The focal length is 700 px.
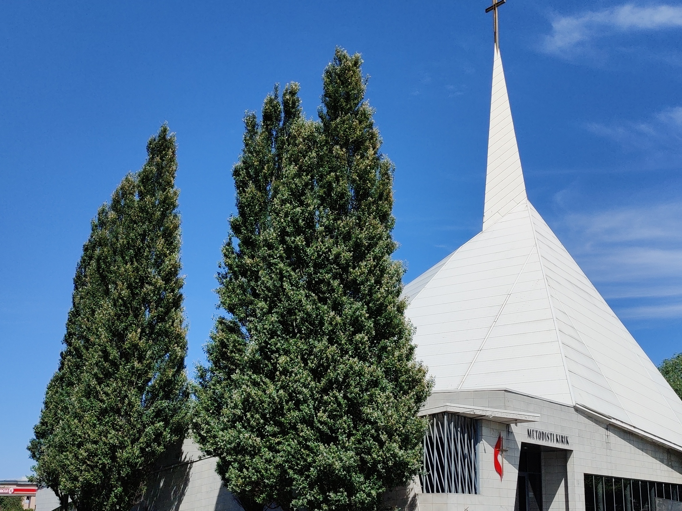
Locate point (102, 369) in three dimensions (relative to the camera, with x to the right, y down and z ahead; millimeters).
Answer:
(-9350, 4501, 28318)

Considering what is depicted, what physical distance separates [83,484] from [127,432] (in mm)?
2498

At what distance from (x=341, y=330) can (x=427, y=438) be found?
6349 mm

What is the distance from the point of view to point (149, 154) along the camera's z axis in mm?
32094

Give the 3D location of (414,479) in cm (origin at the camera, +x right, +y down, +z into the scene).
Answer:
(259, 792, 2446)

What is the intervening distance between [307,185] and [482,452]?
493 inches

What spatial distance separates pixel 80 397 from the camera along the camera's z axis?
2825 cm

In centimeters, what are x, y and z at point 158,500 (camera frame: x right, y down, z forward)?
(-869, 1172, 3402)

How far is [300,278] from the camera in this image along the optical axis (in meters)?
22.3

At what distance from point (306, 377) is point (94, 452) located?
11406 mm

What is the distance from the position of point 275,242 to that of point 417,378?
624 centimetres

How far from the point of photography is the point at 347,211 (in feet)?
76.0

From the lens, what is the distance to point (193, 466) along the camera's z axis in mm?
32782

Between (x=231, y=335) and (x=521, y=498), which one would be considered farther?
(x=521, y=498)

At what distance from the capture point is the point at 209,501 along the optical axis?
3107cm

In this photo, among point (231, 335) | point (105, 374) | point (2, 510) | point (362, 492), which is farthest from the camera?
point (2, 510)

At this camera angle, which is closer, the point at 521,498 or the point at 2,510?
the point at 521,498

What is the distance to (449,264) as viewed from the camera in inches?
1768

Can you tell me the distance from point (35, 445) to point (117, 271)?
1388 cm

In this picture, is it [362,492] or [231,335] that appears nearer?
[362,492]

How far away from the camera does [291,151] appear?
77.6 ft

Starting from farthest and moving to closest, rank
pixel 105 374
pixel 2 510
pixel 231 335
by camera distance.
1. pixel 2 510
2. pixel 105 374
3. pixel 231 335

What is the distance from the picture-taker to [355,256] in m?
22.5
